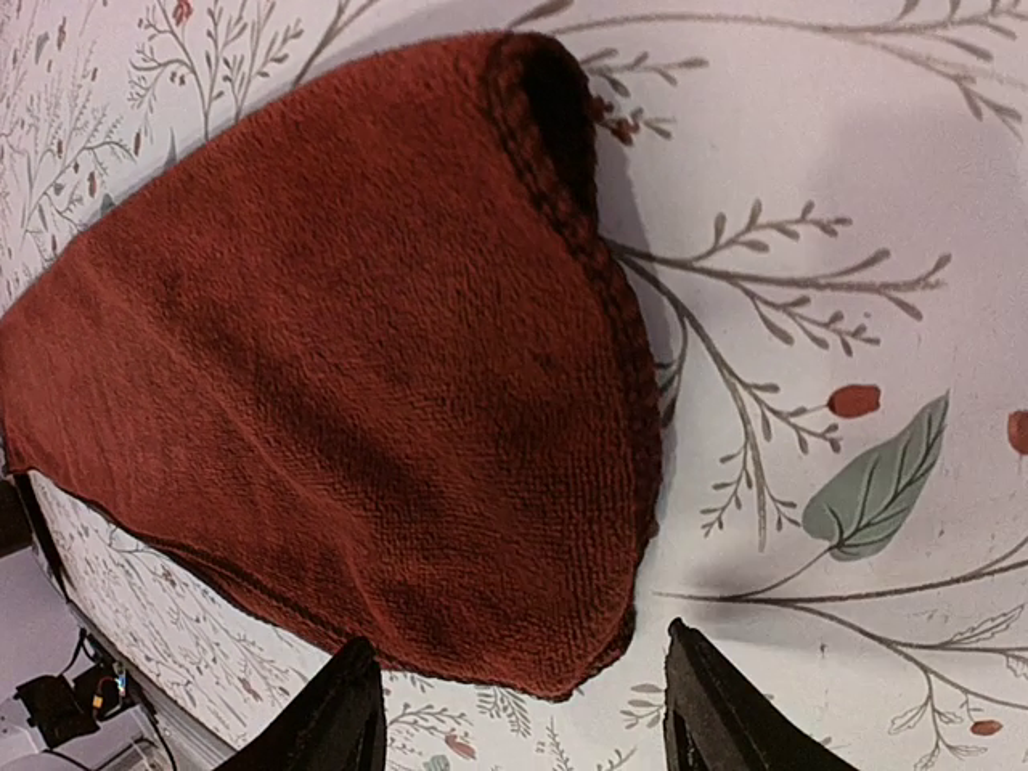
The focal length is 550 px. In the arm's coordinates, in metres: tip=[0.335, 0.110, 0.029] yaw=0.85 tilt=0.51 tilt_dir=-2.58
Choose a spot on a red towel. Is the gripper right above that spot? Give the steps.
Red towel: pixel (341, 365)
Where the gripper would land: (547, 630)
Error right in the image ≈ -0.049 m
Error up in the image ≈ 0.049 m
Image right, in the arm's axes = (cos(yaw), sin(yaw)) = (cos(0.85), sin(0.85)) = (0.660, 0.751)
Image up, in the arm's axes = (-sin(yaw), cos(yaw)) = (-0.751, 0.660)
Move = error right · image right + error up · image up = -0.049 · (0.660, 0.751) + 0.049 · (-0.751, 0.660) = (-0.069, -0.004) m
Target = tip + move = (0.335, 0.110) + (-0.069, -0.004) = (0.266, 0.106) m
Length of the move = √((-0.069)² + (-0.004)²) = 0.069 m
Lined up (within 0.02 m)? 0.069 ≥ 0.02, so no
